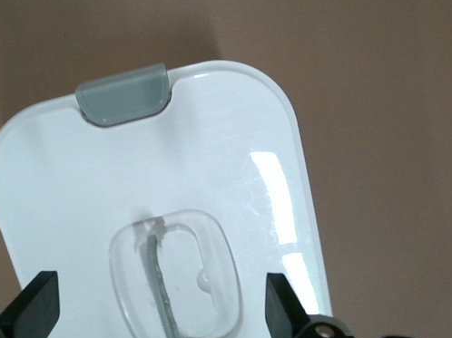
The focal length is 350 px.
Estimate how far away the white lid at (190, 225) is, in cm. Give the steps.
True span ≈ 23.8 cm
Opposite edges: (15, 269), (311, 195)
Span in the image = √((311 - 15)² + (269 - 195)²) = 305 px
Depth = focal length × true span / span in the image = 350 × 23.8 / 305 = 27.3 cm
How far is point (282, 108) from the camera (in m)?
0.26
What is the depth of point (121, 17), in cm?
38.0
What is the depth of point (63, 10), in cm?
37.5
